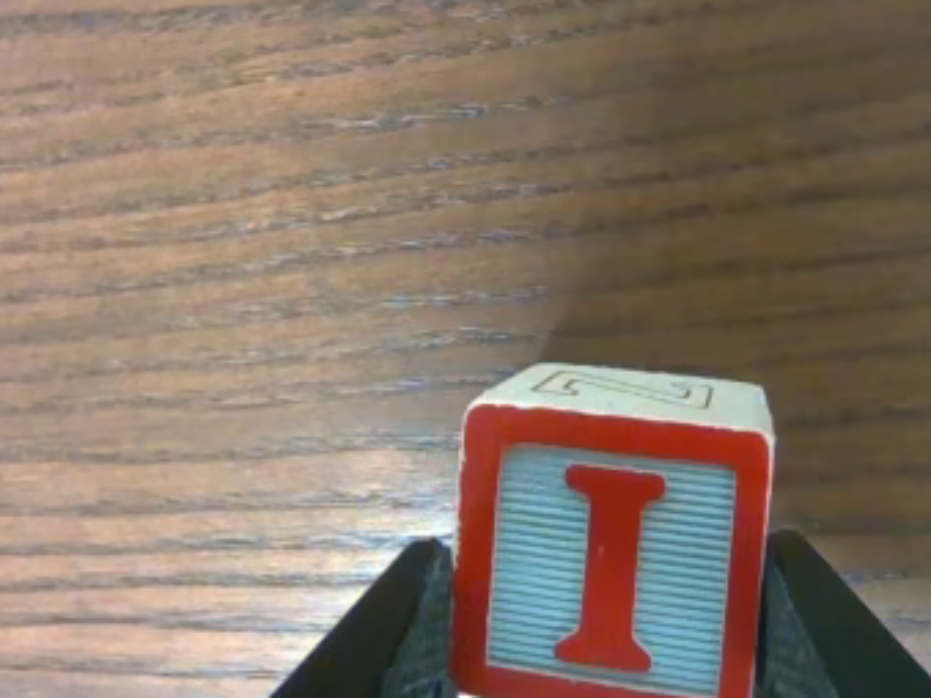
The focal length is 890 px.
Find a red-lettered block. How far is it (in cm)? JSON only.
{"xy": [613, 479], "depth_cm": 8.2}
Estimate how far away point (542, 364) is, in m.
0.116
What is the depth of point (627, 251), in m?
0.114
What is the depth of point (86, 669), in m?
0.129
